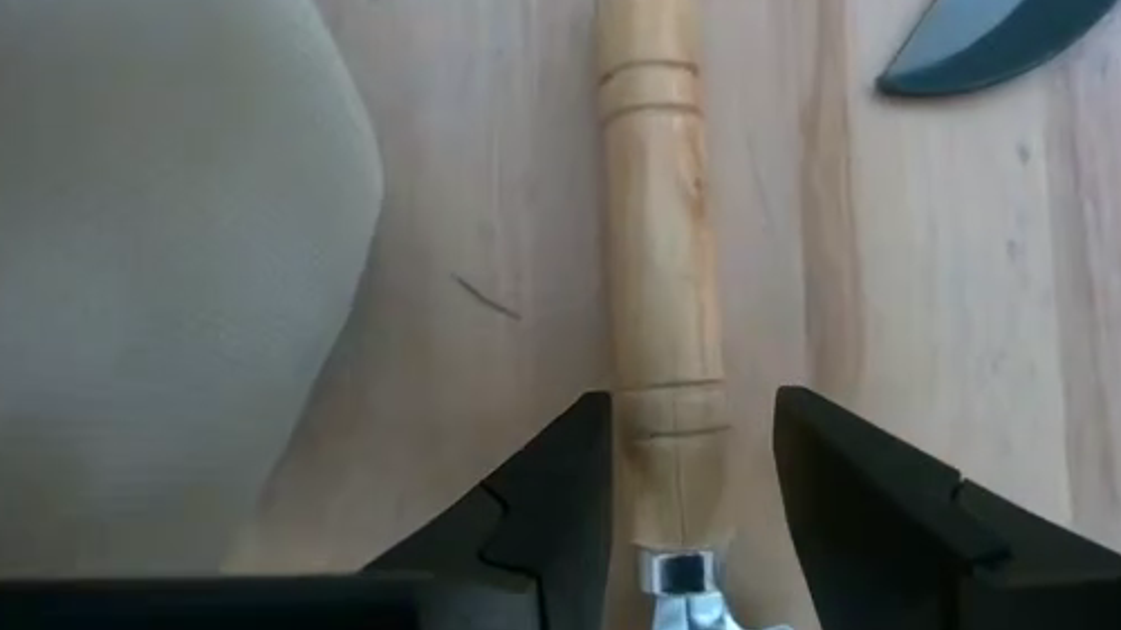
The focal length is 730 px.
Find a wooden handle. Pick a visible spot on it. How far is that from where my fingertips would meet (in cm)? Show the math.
Where the fingertips would meet: pixel (688, 415), depth: about 11.0 cm
Wooden handle: pixel (671, 413), depth: about 10.5 cm
Ahead = object depth - fingertip depth = 10.5 - 11.0 = -0.5 cm
Right of the fingertips: about -0.3 cm
Down from the fingertips: about -0.1 cm
Total distance = sqrt(ahead^2 + right^2 + down^2) = sqrt((-0.5)^2 + (-0.3)^2 + (-0.1)^2) = 0.6 cm
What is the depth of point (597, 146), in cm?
11.9
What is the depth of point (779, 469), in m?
0.10
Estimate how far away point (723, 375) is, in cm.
11.0
